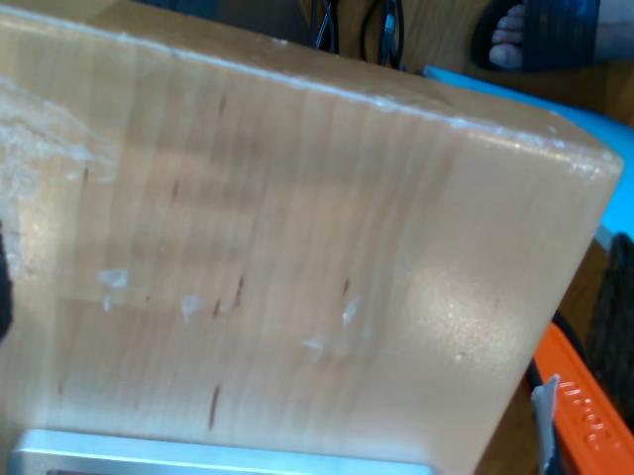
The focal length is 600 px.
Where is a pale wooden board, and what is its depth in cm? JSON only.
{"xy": [282, 183], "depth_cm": 14.9}
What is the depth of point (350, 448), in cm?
18.9
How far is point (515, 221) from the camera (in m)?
0.161
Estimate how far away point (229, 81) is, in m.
0.137
